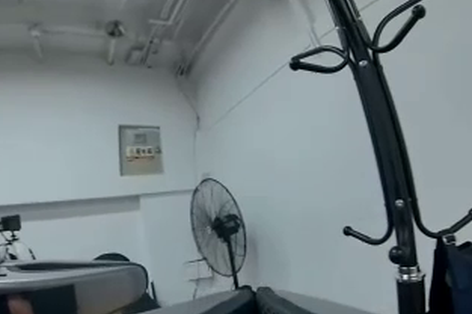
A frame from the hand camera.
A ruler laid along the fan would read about 87.9 centimeters.
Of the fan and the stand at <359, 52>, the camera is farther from the fan.
